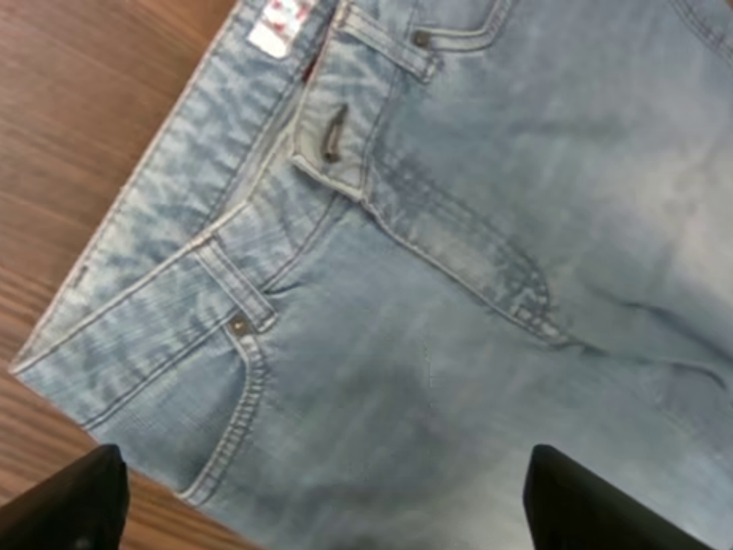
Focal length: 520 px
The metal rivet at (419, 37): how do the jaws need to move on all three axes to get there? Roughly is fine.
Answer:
46 mm right, 71 mm up and 222 mm forward.
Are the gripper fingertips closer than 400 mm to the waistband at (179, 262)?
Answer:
Yes.
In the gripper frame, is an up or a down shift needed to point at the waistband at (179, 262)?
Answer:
Down.
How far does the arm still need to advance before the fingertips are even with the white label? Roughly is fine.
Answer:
Approx. 198 mm.
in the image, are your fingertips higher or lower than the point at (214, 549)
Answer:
Higher.
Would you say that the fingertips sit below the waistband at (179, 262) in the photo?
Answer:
Yes.
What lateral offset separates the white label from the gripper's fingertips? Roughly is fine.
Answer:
22 mm left.
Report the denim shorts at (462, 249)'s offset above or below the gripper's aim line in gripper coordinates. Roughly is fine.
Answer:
35 mm down.
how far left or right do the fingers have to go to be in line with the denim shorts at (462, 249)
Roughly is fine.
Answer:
74 mm right.
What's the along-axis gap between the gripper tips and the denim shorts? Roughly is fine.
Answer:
Approx. 198 mm.
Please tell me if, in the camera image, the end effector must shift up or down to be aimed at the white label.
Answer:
Up.
